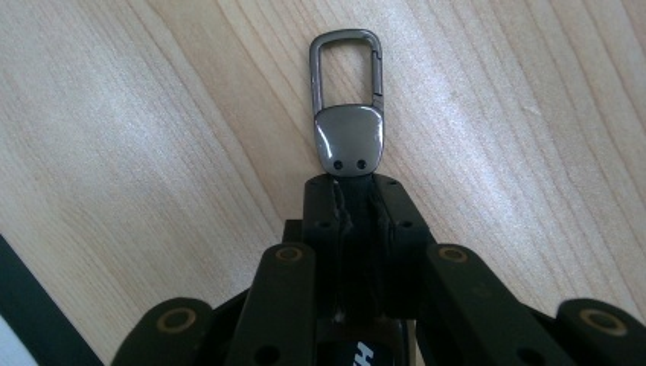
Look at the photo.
### what depth is pixel x=276, y=199 at
Report lengths in cm. Digits only.
11.0

### The grey metal key clip at x=348, y=107: less than 4 centimeters from camera? Reply YES or NO.
NO.

### In this picture, how far from the camera is pixel x=524, y=269? Report lengths in cm. Digits only.
11.2

### Now find how far pixel x=524, y=269 is from the grey metal key clip at x=348, y=107. Report lengths in cm. Digits only.
8.3

### depth from camera for pixel x=459, y=55
Report lengths in cm. Digits only.
10.2

### Quick one: depth of pixel x=79, y=52? Report lengths in cm. Digits only.
10.4

